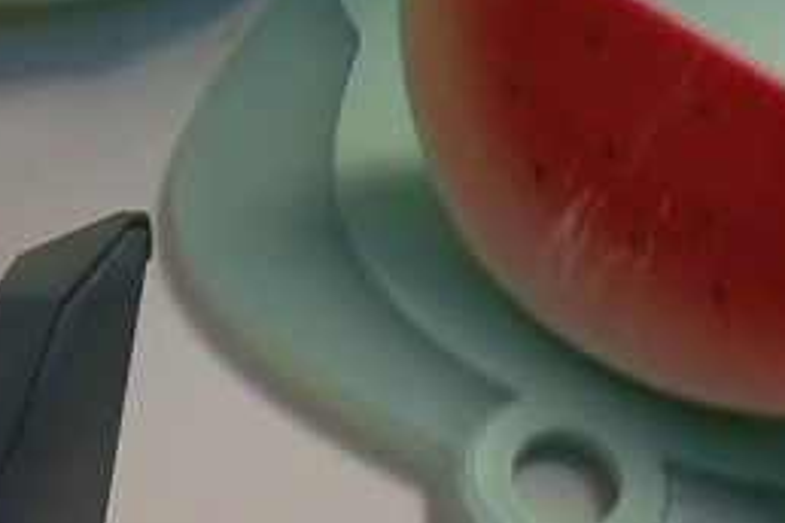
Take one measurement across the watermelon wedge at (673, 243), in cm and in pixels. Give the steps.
Physical span: about 6.0 cm
Opposite edges: (605, 363), (772, 73)
Span in the image = sqrt((772 - 605)^2 + (363 - 73)^2) = 335 px
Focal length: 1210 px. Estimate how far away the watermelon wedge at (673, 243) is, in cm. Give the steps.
Depth = focal length * physical span / span in the image = 1210 * 6.0 / 335 = 21.7 cm
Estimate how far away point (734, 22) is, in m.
0.309
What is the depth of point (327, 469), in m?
0.217
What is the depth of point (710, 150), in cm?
19.8
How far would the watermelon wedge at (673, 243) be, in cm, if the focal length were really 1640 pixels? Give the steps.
Depth = focal length * physical span / span in the image = 1640 * 6.0 / 335 = 29.4 cm
